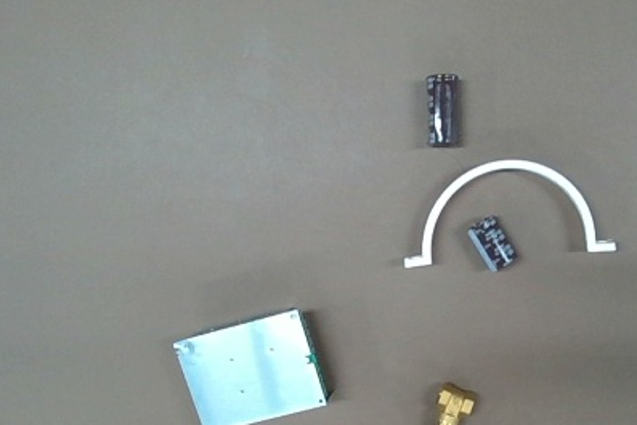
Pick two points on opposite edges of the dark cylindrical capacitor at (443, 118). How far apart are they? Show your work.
Real size ~ 6.4 cm
Edge pixels: (443, 74), (443, 146)
Apparent size = 146 - 74 = 72 px
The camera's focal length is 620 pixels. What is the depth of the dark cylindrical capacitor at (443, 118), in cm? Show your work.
Distance from the camera = focal length * real size / apparent size = 620 * 6.4 / 72 = 55.1 cm
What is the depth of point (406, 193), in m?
0.603
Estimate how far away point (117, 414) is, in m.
0.661
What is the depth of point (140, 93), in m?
0.600
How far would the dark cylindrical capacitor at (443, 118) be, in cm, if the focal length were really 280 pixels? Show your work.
Distance from the camera = focal length * real size / apparent size = 280 * 6.4 / 72 = 24.9 cm
